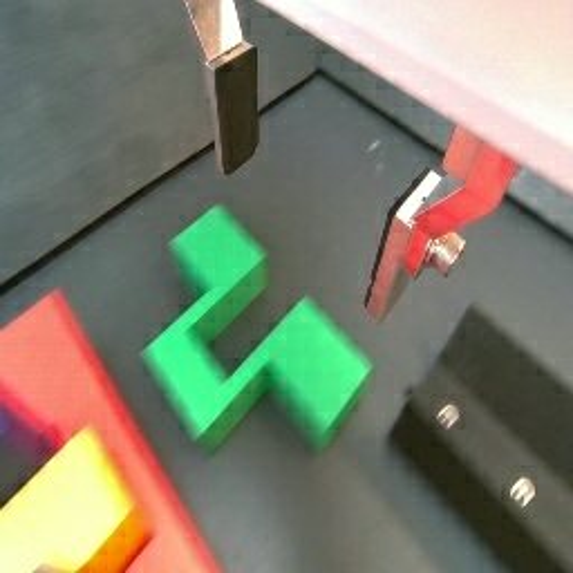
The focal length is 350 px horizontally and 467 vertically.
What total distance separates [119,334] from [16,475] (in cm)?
13.5

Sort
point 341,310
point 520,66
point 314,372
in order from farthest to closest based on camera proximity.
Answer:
1. point 341,310
2. point 314,372
3. point 520,66

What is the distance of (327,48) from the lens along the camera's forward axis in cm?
44.1

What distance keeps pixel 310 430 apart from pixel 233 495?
0.185 feet

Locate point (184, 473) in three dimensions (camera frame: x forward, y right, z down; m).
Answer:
(0.223, -0.061, 0.088)

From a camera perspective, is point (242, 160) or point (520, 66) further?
point (242, 160)

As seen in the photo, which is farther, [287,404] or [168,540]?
[287,404]

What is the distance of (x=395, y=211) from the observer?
4.48 inches

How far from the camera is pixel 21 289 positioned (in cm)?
28.8

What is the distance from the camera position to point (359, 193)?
34.7 cm

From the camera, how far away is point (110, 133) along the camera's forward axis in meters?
0.319

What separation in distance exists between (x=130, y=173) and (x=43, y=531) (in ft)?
0.831

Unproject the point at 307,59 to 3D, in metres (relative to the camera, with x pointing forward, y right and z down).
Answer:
(0.434, 0.035, -0.214)

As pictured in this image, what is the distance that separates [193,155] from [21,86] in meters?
0.149

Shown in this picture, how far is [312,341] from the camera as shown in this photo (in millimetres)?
234

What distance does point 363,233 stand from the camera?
12.68 inches

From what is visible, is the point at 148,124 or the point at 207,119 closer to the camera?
the point at 148,124

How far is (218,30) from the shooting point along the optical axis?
0.150 metres

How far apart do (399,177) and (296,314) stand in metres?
0.189

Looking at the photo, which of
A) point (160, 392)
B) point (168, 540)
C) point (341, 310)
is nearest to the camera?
point (168, 540)

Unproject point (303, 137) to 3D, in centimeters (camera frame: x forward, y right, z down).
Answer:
(38.8, 2.6, -12.6)

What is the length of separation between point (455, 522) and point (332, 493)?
0.075 meters

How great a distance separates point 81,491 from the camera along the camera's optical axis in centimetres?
14.1
